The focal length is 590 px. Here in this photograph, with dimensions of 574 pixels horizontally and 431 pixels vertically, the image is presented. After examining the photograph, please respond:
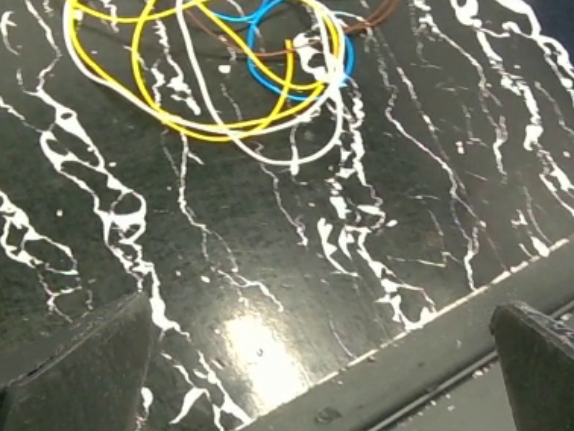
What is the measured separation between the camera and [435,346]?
1.166 ft

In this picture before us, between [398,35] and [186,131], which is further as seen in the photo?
[398,35]

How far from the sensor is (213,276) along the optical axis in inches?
13.28

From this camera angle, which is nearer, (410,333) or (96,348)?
(96,348)

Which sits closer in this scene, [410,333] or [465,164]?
[410,333]

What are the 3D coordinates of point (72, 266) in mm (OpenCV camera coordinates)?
(-114, 27, 323)

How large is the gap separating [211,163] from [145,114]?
0.05m

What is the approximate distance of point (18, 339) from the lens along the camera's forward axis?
0.31 m

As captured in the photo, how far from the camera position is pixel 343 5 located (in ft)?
1.34

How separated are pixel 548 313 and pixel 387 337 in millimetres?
120

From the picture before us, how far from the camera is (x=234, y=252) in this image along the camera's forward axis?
34.4 cm

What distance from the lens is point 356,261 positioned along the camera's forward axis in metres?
0.36

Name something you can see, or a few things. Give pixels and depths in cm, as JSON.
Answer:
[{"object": "shiny black table", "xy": [228, 328], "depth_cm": 33.1}]

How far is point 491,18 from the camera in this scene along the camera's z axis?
1.427ft

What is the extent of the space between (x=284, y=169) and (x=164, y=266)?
0.304 feet

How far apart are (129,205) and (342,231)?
0.12 meters

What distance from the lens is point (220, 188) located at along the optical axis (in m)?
0.35

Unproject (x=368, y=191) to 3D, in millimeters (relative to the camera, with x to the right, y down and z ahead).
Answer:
(52, -15, 373)
